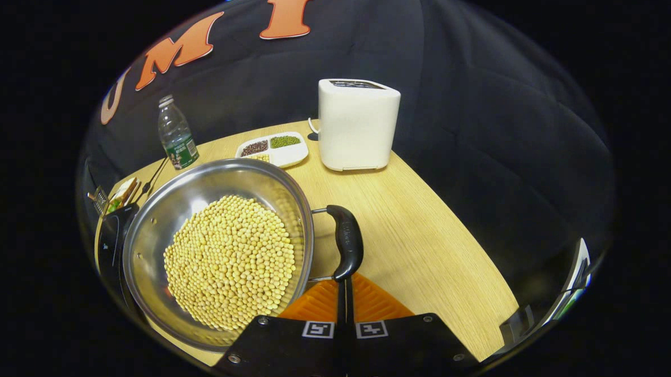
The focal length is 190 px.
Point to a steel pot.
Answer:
(149,224)

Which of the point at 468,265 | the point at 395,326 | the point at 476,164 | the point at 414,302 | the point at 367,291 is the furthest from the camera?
the point at 476,164

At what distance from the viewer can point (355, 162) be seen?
1.038ft

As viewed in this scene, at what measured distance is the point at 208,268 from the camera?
0.17m

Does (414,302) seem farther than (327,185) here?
No

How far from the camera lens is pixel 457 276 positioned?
166 mm

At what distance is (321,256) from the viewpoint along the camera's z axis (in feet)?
0.69

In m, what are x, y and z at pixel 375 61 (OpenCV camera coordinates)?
(0.148, -0.574, 0.533)

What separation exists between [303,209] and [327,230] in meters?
0.08

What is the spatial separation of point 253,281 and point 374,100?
313mm

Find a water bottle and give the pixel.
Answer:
[175, 133]

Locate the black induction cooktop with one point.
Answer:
(111, 241)

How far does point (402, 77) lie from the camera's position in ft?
1.94

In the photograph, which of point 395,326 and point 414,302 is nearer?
point 395,326

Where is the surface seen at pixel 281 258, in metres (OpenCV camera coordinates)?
(-0.064, 0.091, 0.189)

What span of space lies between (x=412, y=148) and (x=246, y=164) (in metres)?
0.74

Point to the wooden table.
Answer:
[432,235]

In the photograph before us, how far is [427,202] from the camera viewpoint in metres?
0.27

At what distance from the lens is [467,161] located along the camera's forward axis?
21.02 inches

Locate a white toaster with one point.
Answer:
(358,125)

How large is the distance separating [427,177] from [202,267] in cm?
84.1

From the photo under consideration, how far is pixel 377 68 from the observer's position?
1.839 ft
